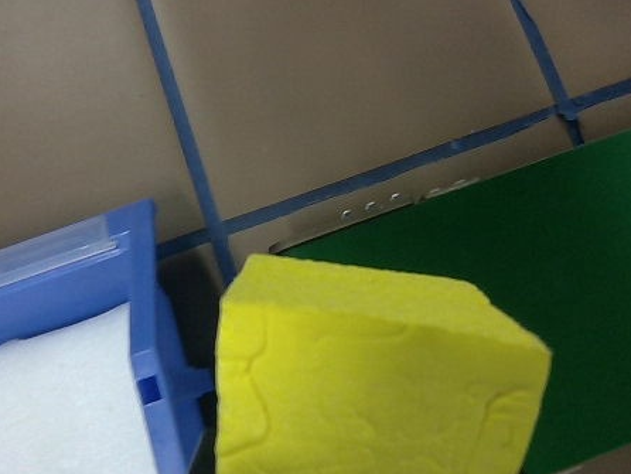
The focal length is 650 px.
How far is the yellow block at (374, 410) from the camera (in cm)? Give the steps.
Actual size ≈ 5.6 cm
Endpoints: (217, 409), (538, 413)
Size in pixels = √((538 - 217)² + (413 - 409)²) = 321 px
Distance from the camera = focal length · actual size / size in pixels = 650 · 5.6 / 321 = 11.3 cm
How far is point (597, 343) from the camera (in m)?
0.33
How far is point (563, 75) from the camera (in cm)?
43.2
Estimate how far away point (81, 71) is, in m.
0.44
